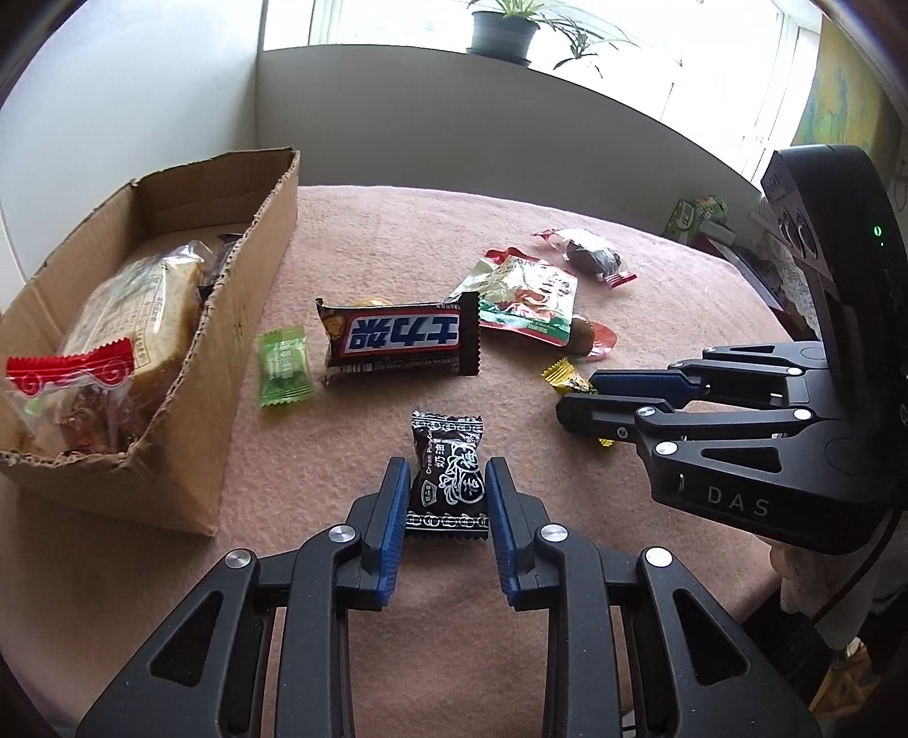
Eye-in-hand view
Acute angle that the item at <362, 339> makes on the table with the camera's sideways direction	19 degrees
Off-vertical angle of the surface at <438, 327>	51 degrees
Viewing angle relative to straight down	43 degrees
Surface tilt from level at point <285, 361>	3 degrees
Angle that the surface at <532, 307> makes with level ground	13 degrees
